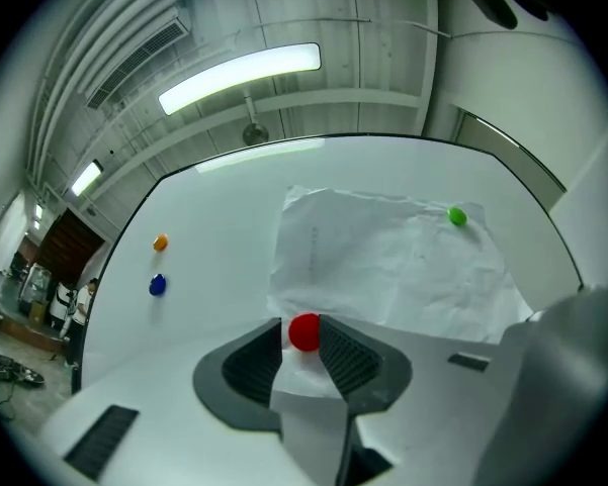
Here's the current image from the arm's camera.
- the red magnet at pixel (305,331) z-depth: 4.5 inches
- the spot at pixel (412,196) depth (from camera): 7.4 inches
- the spot at pixel (232,175) camera range: 10.7 inches
- nearer item, the spot at pixel (349,290) vs the spot at pixel (207,246): the spot at pixel (349,290)
- the spot at pixel (243,345) camera range: 2.6 inches
- depth at the spot at pixel (212,150): 52.7 inches
